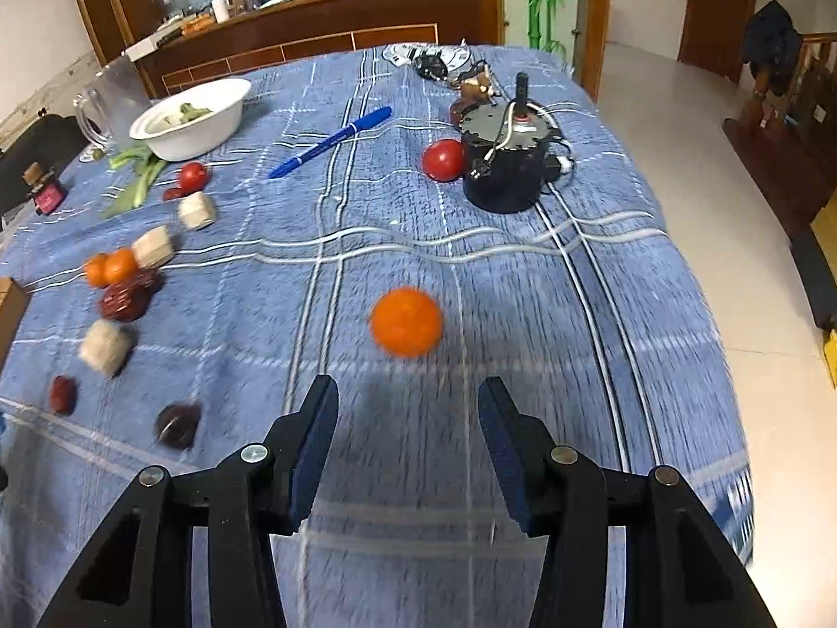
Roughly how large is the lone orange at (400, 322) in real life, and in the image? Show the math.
True span ~ 3.5 cm
Endpoints: (369, 322), (443, 322)
Span in pixels = 443 - 369 = 74 px
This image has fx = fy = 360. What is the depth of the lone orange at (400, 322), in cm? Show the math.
Distance from the camera = focal length * true span / span in pixels = 360 * 3.5 / 74 = 17.0 cm
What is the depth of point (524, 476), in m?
0.070
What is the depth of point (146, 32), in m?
0.798
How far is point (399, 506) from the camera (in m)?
0.133
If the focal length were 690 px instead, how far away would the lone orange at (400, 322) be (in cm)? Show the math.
Distance from the camera = focal length * true span / span in pixels = 690 * 3.5 / 74 = 32.6 cm
